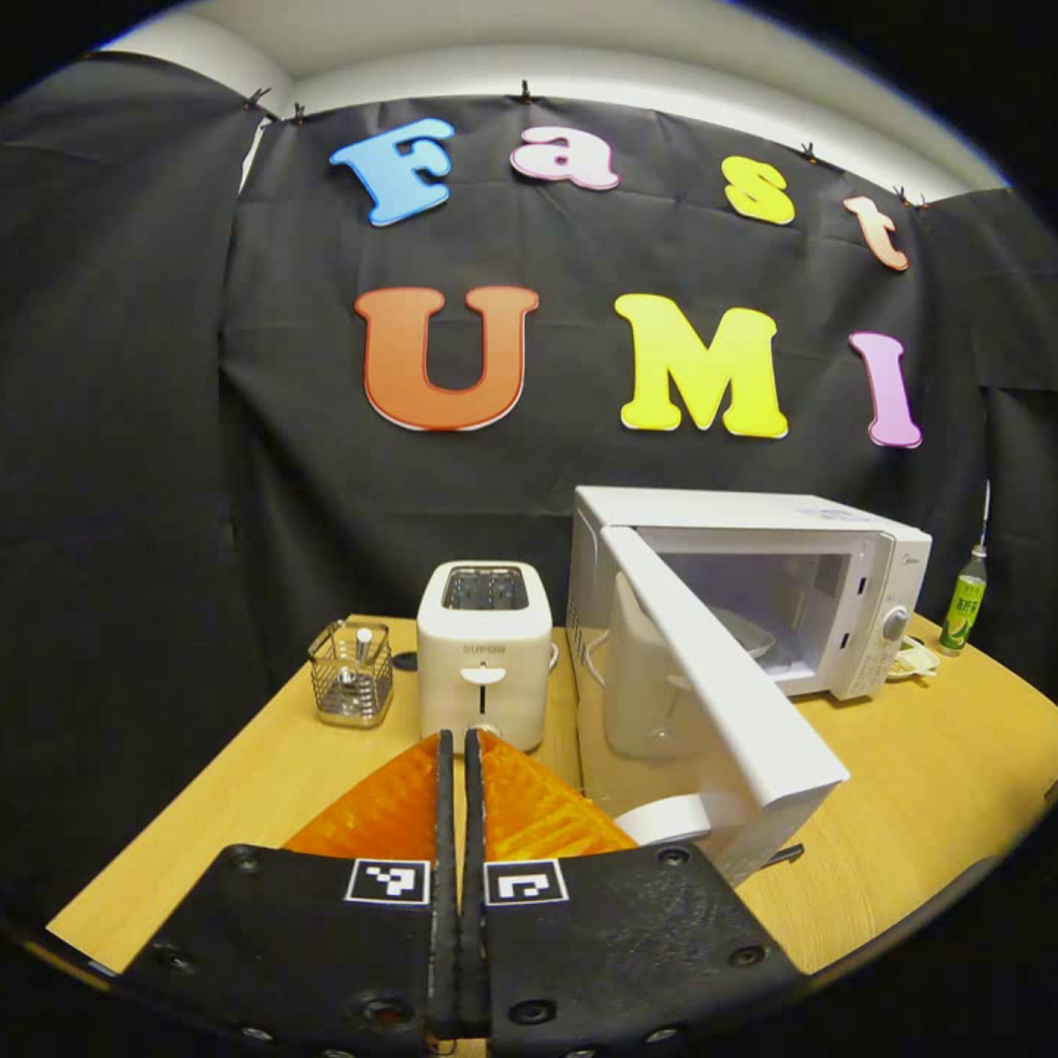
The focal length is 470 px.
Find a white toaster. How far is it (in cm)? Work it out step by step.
Pixel: (485, 647)
Edges: (418, 656), (556, 656)
Span in the image = 556 - 418 = 138 px
True span ≈ 11.7 cm
Depth = focal length * true span / span in the image = 470 * 11.7 / 138 = 39.8 cm
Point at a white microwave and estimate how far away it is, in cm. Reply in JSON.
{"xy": [858, 566], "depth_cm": 38.3}
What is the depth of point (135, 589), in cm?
56.1
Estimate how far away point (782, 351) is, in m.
0.70
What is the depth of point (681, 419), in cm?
74.5
